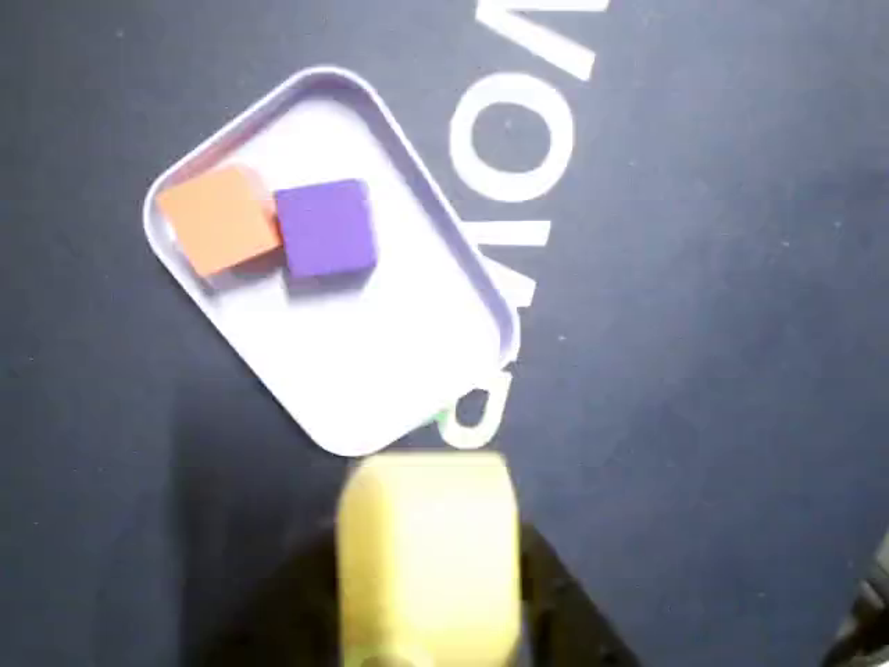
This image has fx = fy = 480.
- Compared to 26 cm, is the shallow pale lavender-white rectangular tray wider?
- no
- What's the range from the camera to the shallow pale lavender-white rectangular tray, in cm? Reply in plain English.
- The shallow pale lavender-white rectangular tray lies at roughly 16.9 cm from the camera.
